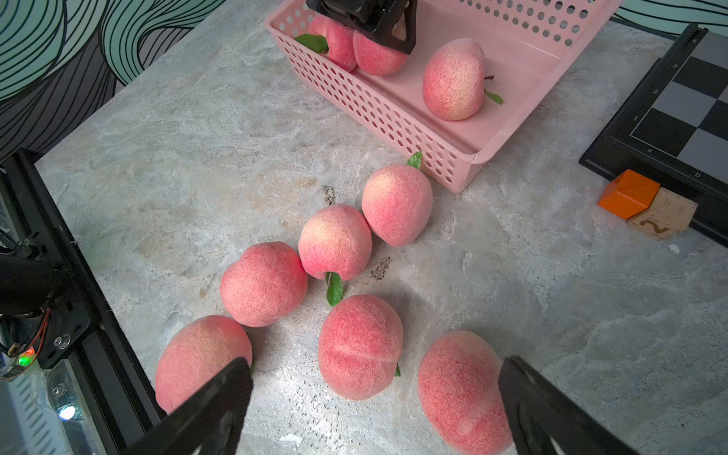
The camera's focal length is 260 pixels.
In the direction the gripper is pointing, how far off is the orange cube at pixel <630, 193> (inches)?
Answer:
The orange cube at pixel <630, 193>: 6.7 inches.
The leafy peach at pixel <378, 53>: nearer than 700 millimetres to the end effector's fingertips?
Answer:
yes
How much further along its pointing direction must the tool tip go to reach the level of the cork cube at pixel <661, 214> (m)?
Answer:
The cork cube at pixel <661, 214> is 0.151 metres ahead.
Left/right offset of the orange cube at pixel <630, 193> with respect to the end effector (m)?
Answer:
Looks like 0.248 metres right.
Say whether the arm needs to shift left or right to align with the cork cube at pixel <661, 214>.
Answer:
Looks like right.
